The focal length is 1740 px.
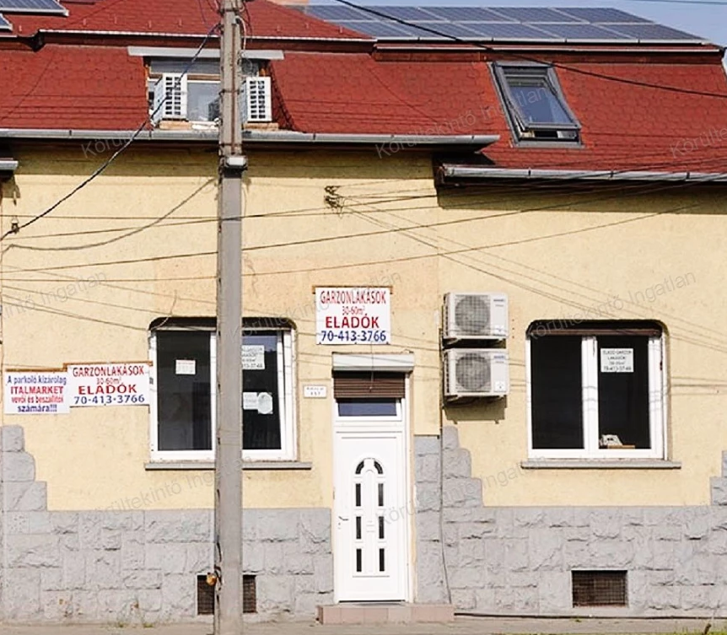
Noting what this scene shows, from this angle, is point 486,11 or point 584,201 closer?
point 584,201

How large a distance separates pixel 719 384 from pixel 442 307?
337 cm

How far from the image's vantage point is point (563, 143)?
2024 cm

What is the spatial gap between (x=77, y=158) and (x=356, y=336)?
3.63 meters

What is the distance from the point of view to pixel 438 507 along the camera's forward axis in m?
19.3

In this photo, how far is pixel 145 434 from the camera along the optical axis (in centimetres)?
1890

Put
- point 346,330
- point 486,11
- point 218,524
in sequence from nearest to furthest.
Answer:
point 218,524
point 346,330
point 486,11

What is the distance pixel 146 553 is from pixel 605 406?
5.53 metres

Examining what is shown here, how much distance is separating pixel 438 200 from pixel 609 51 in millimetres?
3266

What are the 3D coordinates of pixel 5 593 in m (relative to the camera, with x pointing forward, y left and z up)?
(18.42, 3.80, -2.92)

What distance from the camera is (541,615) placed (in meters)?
19.4

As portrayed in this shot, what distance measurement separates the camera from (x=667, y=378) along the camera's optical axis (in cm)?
1999

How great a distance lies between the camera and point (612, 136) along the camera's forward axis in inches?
803

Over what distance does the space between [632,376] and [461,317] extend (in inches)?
92.8

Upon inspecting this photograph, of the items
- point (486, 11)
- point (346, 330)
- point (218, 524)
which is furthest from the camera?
point (486, 11)

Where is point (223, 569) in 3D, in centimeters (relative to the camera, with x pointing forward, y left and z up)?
(1635, 132, -237)

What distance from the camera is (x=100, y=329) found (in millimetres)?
18932

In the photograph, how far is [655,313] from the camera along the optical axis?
19957mm

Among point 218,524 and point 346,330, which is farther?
point 346,330

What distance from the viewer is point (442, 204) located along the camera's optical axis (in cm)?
1965

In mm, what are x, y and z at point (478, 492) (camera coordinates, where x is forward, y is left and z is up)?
(19420, -1288, -1963)

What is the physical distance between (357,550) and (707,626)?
394 centimetres

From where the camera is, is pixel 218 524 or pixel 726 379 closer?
pixel 218 524
